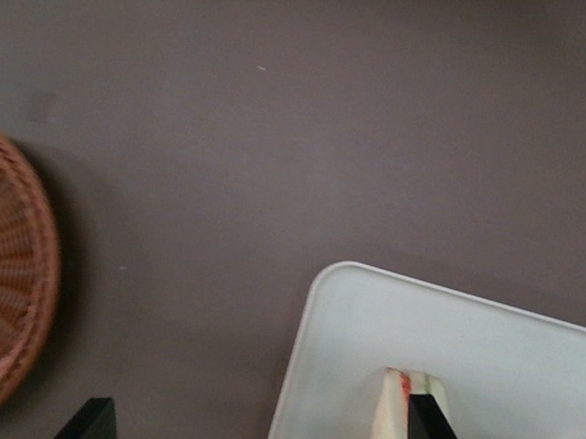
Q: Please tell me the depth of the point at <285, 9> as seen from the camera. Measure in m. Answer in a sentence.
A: From the lens, the point at <285, 9> is about 0.458 metres away.
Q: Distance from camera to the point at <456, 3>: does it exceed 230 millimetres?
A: Yes.
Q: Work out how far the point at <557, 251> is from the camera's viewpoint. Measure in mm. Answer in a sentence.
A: From the viewpoint of this photo, the point at <557, 251> is 415 millimetres away.
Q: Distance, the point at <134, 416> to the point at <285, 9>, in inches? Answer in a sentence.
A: The 3D distance between the point at <134, 416> and the point at <285, 9> comes to 15.5 inches.
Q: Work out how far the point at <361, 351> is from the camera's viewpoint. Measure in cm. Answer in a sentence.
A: Along the camera's viewing axis, the point at <361, 351> is 42.3 centimetres out.
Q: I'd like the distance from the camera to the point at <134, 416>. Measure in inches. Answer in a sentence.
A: The point at <134, 416> has a depth from the camera of 17.4 inches.
